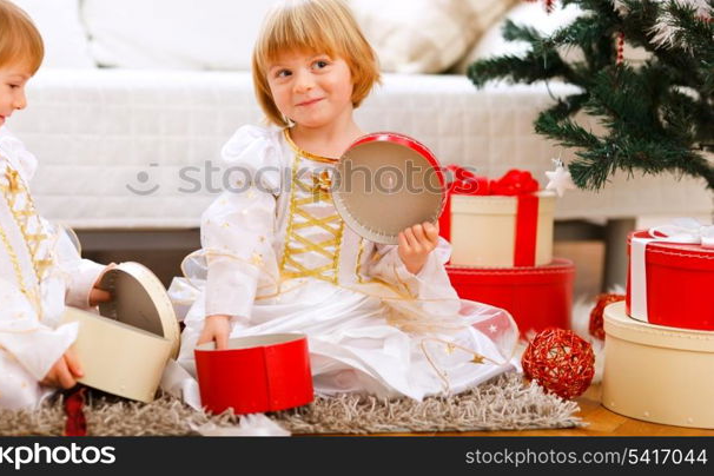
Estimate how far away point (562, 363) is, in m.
2.788
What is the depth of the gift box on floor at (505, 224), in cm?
312.2
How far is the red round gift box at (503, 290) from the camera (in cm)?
310.5
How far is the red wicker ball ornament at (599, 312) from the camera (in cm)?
314.1
